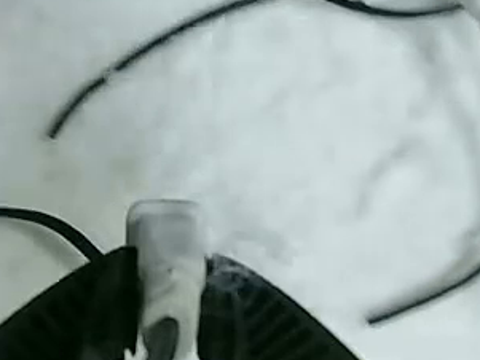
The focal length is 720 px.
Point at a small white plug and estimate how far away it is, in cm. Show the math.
Position in the image: (163, 231)
Edge pixels: (141, 278), (203, 278)
Apparent span = 203 - 141 = 62 px
Actual span: about 1.1 cm
Distance = focal length * actual span / apparent span = 720 * 1.1 / 62 = 12.8 cm
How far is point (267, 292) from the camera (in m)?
0.124
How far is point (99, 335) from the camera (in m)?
0.113
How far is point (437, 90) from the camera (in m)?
0.271
